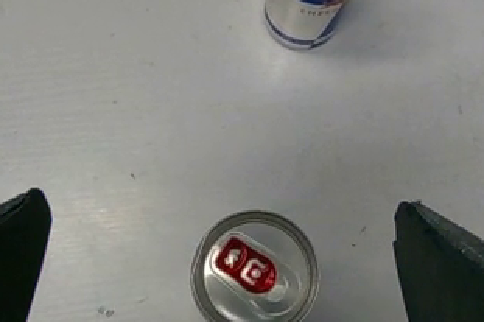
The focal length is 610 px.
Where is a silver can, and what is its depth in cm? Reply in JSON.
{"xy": [254, 269], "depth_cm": 24.1}
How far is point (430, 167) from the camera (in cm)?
39.9
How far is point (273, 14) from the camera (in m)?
0.392
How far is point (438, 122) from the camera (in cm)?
40.8
